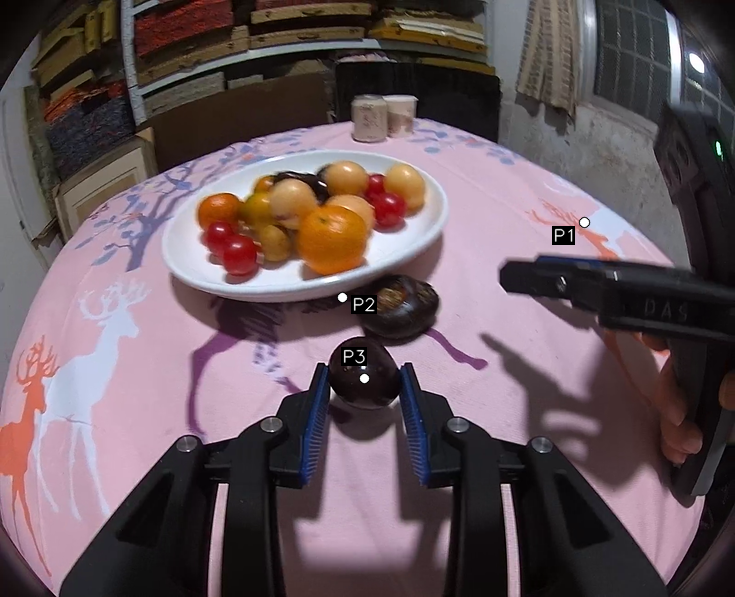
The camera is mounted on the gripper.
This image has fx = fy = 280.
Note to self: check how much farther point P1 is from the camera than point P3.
16.9 cm.
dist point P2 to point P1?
33.0 cm.
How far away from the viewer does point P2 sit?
19.3 cm.
